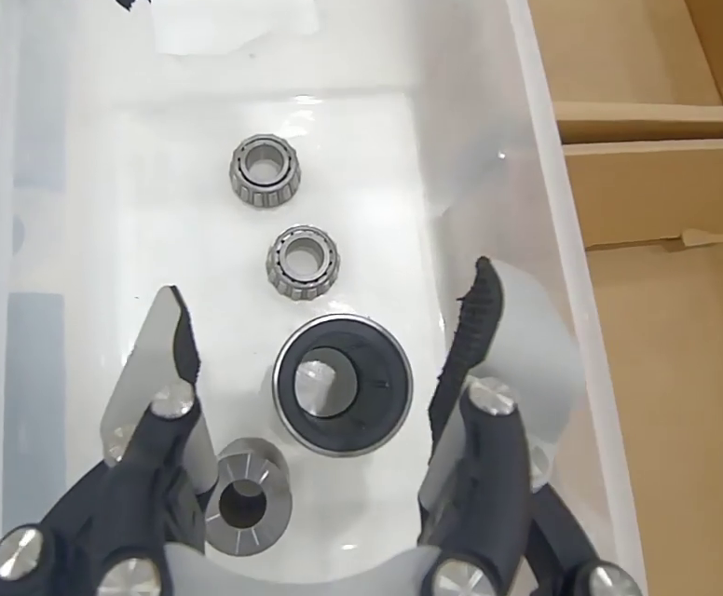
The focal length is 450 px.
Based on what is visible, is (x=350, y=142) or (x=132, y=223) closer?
(x=132, y=223)

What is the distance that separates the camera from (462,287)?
9.23 inches

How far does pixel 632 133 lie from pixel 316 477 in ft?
0.716

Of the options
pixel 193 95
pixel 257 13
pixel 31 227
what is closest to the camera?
pixel 31 227

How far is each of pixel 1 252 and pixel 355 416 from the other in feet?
0.435

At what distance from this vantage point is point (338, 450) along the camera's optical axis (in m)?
0.158

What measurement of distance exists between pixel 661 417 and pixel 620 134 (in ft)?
0.502

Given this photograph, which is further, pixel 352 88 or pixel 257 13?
pixel 352 88

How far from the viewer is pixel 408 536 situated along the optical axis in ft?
0.730

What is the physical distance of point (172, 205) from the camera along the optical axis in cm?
23.1

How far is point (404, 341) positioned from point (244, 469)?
10.6cm

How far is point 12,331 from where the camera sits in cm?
12.7

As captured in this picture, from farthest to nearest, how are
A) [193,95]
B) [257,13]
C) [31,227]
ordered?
1. [193,95]
2. [257,13]
3. [31,227]

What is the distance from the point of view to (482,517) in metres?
0.071

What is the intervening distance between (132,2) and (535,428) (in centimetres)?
21.7

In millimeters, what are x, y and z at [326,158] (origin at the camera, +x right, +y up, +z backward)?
(-21, 78, -250)

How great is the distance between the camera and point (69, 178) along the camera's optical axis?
22.4 cm

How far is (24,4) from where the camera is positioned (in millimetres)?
146

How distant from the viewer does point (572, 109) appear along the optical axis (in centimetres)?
19.5

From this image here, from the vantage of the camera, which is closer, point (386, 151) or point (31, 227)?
point (31, 227)

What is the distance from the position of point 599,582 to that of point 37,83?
22.5cm

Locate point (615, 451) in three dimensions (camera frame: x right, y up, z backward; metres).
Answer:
(0.080, -0.048, -0.146)

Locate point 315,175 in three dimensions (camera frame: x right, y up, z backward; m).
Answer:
(-0.027, 0.068, -0.247)
